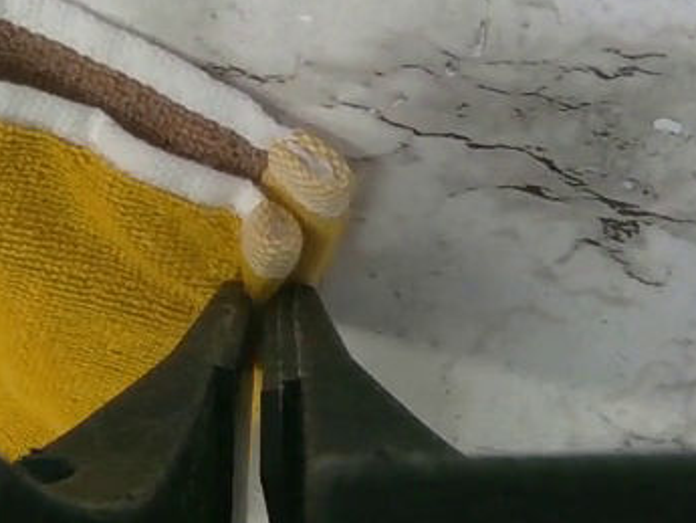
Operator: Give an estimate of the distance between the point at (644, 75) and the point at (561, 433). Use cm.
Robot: 6.8 cm
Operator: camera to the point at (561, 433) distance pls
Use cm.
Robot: 15.9 cm
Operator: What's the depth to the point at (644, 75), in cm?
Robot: 11.9 cm
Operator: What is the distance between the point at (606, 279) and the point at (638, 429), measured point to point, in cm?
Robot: 3.2 cm
